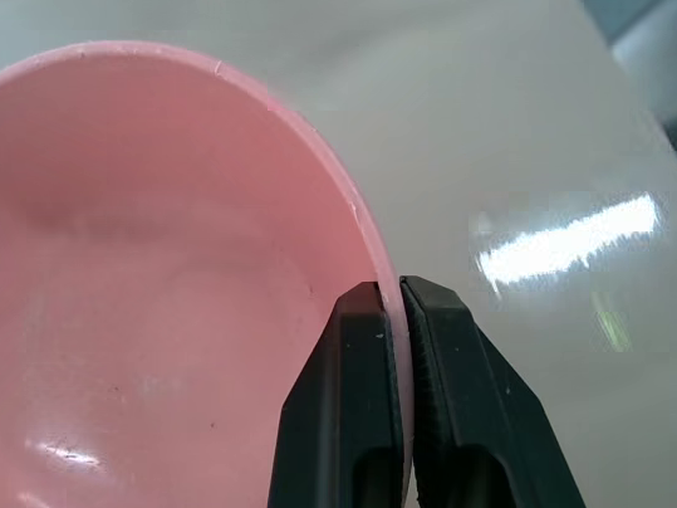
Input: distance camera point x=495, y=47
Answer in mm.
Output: Depth: 176 mm.
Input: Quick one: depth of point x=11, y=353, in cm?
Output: It's about 14.2 cm away.
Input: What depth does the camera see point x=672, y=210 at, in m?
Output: That's 0.147 m.
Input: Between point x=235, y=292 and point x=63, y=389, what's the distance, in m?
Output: Approximately 0.058 m.
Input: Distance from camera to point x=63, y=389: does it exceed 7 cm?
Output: Yes.
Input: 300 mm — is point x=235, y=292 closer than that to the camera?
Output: Yes.
